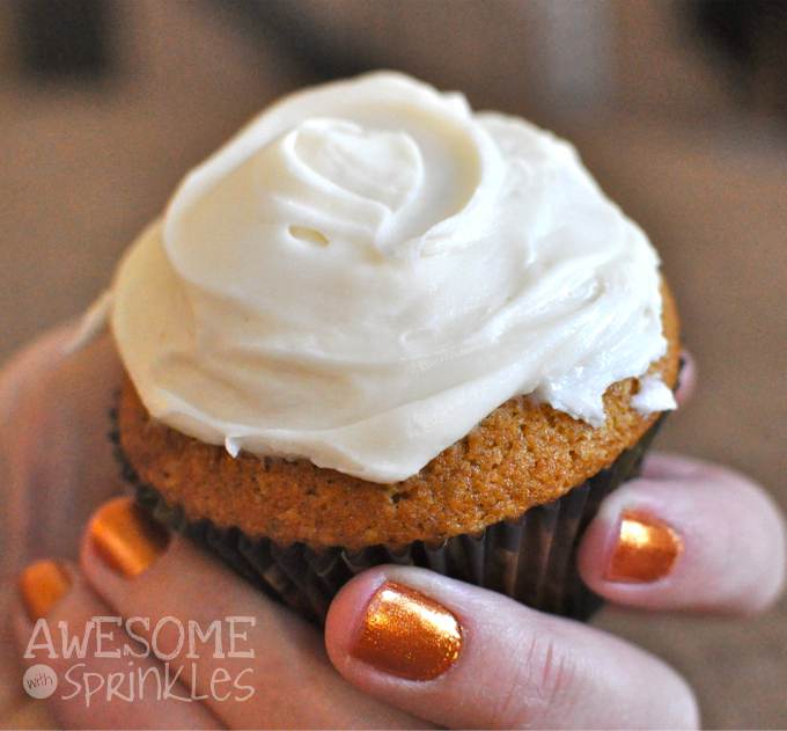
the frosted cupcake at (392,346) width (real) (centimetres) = 6.8
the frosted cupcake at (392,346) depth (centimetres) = 11.8
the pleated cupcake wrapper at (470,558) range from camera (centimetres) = 12.9
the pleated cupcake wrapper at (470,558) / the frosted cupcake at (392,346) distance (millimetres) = 30
